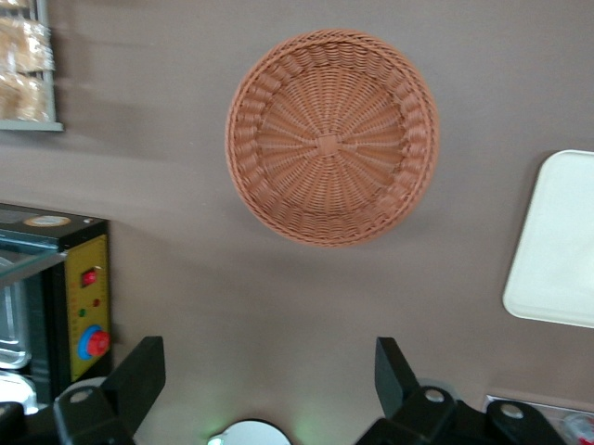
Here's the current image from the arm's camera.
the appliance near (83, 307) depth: 23 inches.
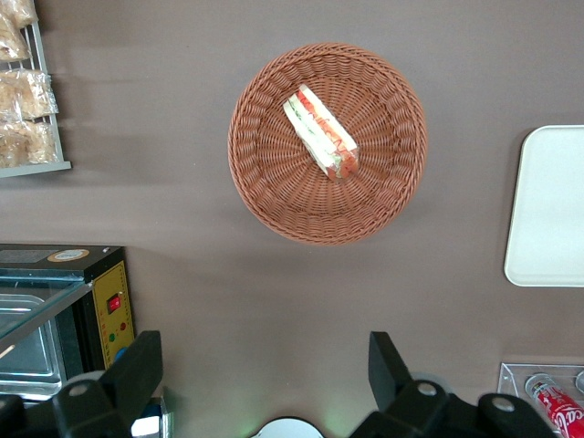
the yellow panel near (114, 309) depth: 24 inches.
